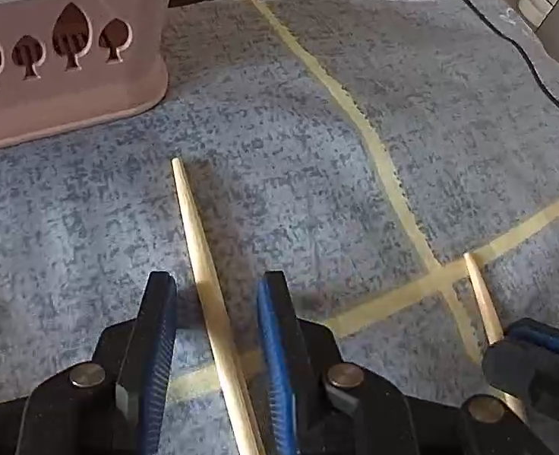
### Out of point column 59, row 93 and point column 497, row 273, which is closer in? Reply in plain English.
When point column 59, row 93 and point column 497, row 273 are compared by distance to the camera, the closer is point column 59, row 93.

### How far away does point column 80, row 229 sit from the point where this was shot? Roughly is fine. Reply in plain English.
The range from the camera to point column 80, row 229 is 5 inches.

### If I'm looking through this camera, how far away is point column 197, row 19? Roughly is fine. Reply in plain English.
In camera coordinates, point column 197, row 19 has a depth of 7 inches.

